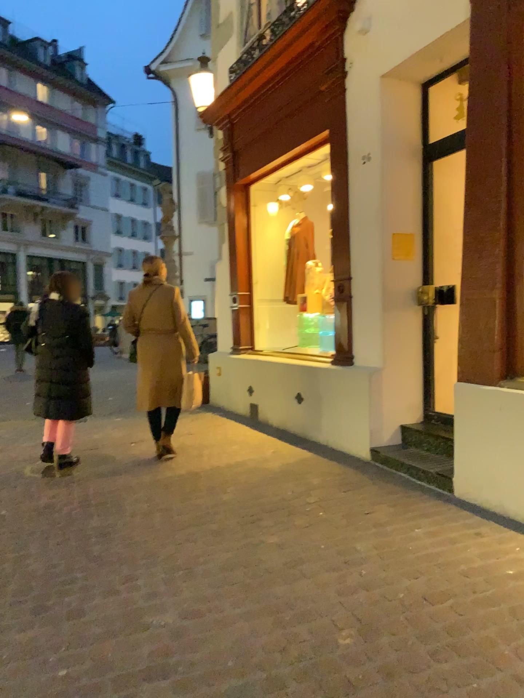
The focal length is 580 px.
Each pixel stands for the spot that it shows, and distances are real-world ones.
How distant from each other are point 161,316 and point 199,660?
3063 millimetres

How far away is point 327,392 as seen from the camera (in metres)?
4.94

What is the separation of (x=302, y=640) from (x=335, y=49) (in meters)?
4.62

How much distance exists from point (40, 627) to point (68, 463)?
255 centimetres

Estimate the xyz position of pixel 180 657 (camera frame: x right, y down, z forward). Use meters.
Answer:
(-0.29, 1.12, 2.06)

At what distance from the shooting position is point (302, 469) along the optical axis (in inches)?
169

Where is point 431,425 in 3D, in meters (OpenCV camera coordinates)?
(1.32, 0.65, 4.48)

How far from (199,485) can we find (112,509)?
64 cm

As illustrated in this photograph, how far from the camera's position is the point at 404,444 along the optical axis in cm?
428

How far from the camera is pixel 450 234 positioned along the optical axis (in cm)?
463

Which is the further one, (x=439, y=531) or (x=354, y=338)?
(x=354, y=338)

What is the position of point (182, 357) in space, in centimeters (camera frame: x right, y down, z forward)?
(-65, 13, 480)

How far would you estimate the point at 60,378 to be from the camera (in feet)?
15.4

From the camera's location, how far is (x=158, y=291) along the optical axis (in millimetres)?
4797

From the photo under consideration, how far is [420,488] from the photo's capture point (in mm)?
3660

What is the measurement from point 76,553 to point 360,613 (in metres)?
1.53

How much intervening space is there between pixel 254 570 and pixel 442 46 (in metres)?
3.53

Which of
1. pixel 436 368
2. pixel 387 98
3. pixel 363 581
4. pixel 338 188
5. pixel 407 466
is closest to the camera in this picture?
pixel 363 581

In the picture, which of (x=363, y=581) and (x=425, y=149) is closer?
(x=363, y=581)

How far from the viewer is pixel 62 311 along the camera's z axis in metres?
4.64

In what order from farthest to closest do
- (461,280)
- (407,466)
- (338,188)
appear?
1. (338,188)
2. (407,466)
3. (461,280)

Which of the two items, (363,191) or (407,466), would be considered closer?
(407,466)

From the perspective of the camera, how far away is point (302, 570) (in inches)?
104
